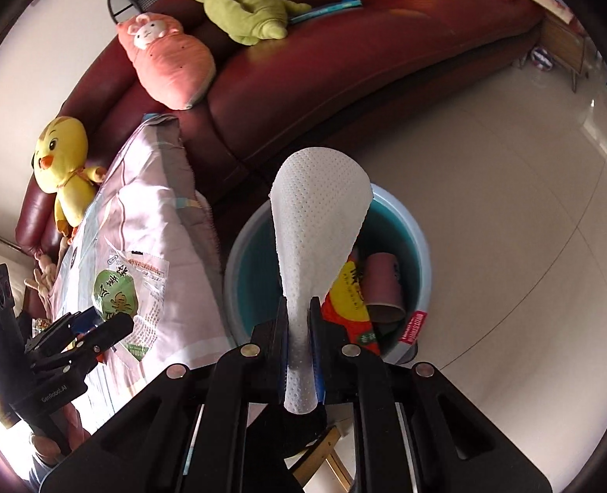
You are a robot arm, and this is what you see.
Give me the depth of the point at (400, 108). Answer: 56.2 centimeters
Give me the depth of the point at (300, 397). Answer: 8.9 centimeters
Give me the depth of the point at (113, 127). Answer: 67.1 centimeters
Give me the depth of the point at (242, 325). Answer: 26.2 centimeters
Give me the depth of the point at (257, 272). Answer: 32.2 centimeters
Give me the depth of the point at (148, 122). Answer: 41.8 centimeters
